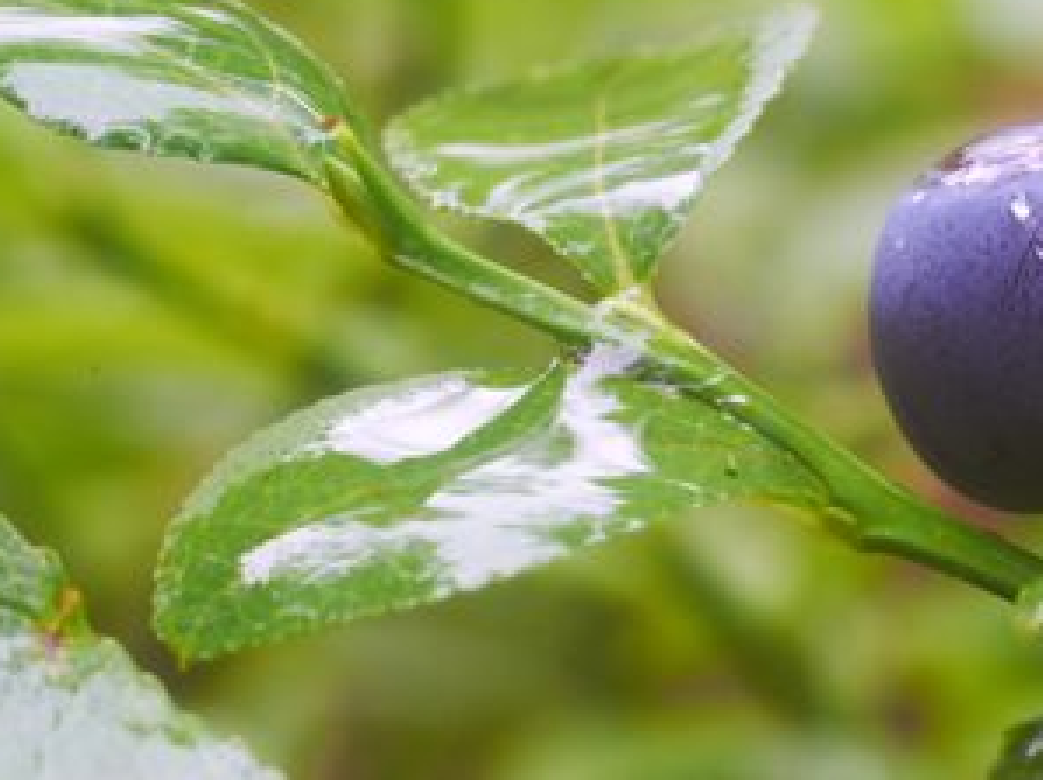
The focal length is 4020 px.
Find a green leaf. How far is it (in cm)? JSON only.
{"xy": [446, 494], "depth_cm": 7.9}
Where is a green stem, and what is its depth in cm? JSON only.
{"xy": [722, 390], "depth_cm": 8.3}
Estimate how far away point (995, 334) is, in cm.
8.4
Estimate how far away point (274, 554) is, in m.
0.08
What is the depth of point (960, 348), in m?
0.09
